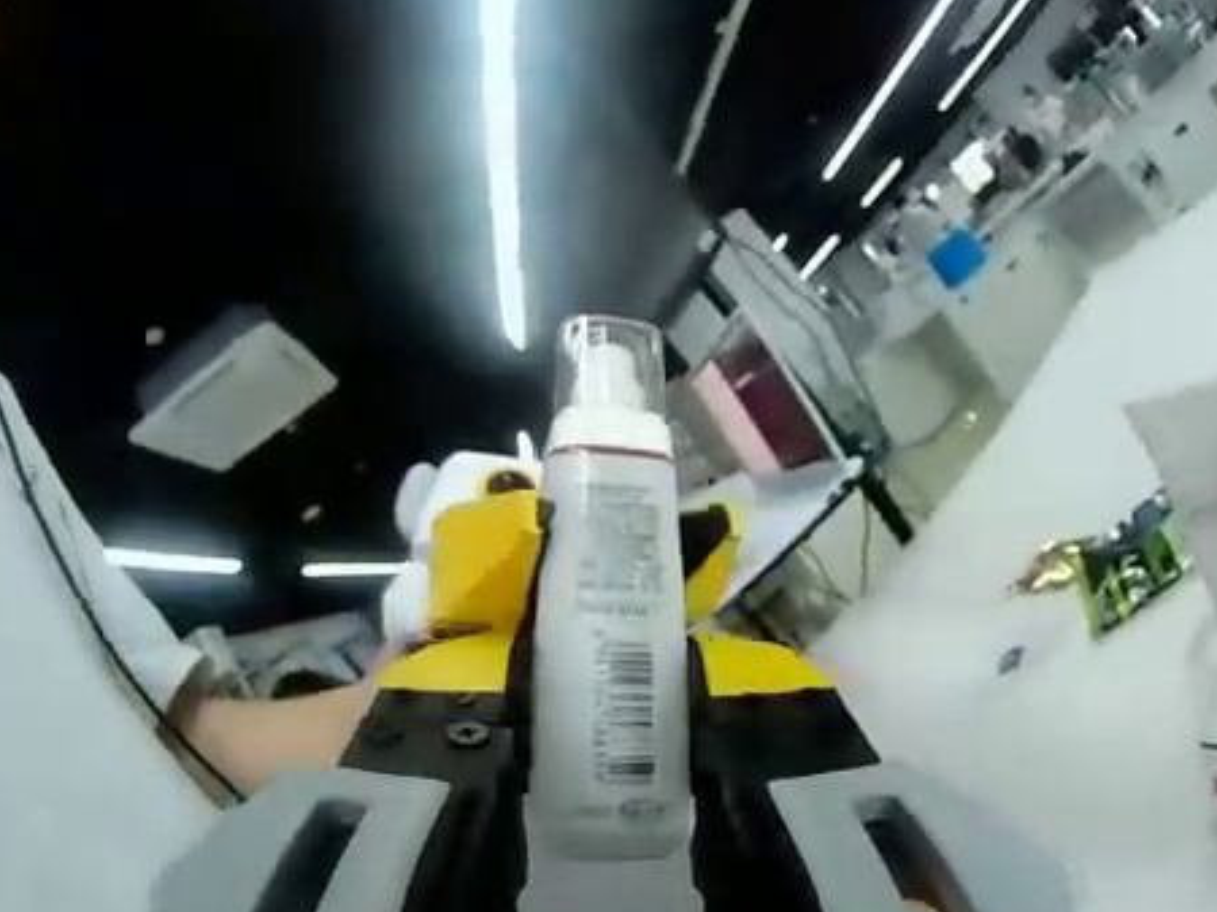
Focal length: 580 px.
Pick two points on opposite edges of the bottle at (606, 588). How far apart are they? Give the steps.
True span ~ 2.7 cm
Edge pixels: (539, 588), (680, 588)
Span in pixels = 680 - 539 = 141 px
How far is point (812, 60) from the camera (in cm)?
344.8
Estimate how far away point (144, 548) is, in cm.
307.9
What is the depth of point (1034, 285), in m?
2.03
